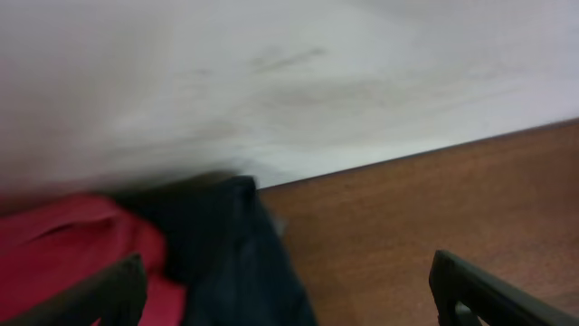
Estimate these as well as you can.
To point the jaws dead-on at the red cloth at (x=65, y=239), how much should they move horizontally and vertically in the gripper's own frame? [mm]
You'd move 133 mm left and 44 mm down.
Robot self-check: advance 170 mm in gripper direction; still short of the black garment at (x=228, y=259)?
No.
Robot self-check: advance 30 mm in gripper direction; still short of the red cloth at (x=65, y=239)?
Yes.
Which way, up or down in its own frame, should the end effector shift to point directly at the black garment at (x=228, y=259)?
The gripper should go down.
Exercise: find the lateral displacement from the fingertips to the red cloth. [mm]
Looks like 133 mm left.
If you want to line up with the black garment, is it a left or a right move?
The black garment? left.
